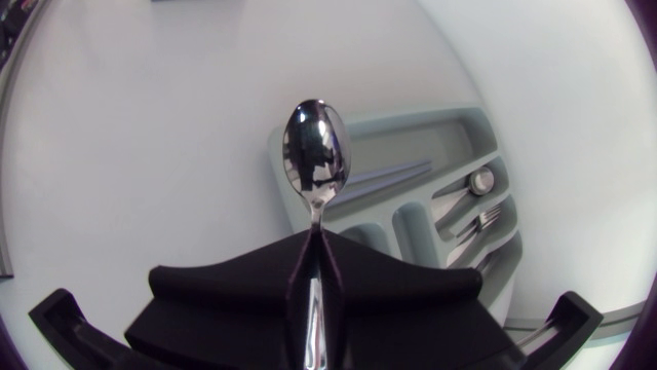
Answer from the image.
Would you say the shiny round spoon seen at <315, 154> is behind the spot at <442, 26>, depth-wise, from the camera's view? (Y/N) N.
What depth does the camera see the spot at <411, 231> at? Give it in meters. Approx. 0.214m.
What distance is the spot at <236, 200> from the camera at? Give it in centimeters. Approx. 18.3cm.
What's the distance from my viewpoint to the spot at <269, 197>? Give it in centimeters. Approx. 19.5cm.
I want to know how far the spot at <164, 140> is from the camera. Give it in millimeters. Approx. 168mm.
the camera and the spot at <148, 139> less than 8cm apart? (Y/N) N.
